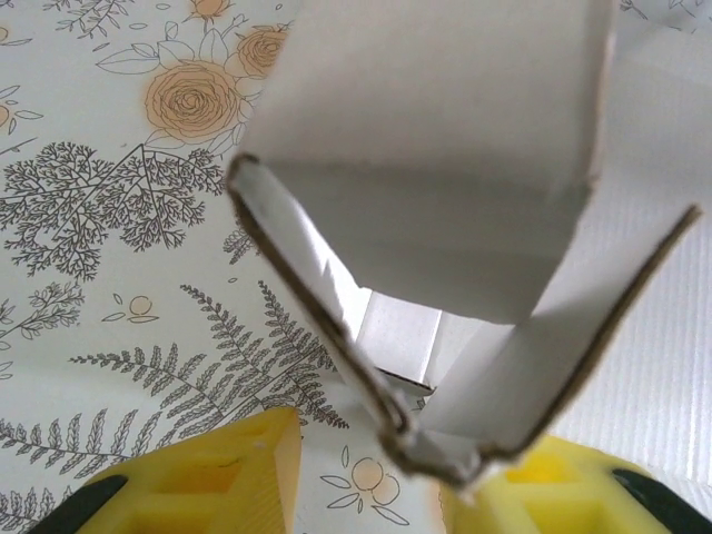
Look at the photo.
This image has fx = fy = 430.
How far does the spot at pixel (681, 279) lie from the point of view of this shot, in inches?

7.2 in

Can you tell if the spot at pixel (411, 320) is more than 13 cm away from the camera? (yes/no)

yes

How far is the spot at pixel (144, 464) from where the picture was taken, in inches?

2.7 in

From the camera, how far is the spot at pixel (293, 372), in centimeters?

15.4 cm

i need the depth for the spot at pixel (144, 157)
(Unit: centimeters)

17.4 cm

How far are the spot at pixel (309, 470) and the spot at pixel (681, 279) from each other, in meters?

0.170 m

